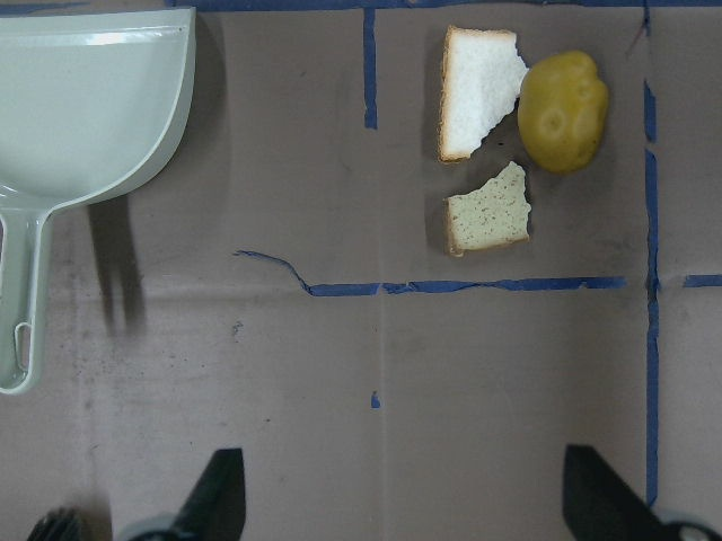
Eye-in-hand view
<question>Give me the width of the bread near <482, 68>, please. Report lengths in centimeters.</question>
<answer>5.9 cm</answer>
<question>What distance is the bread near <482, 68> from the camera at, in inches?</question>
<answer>16.6 in</answer>
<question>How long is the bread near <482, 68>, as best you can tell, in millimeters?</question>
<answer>93 mm</answer>
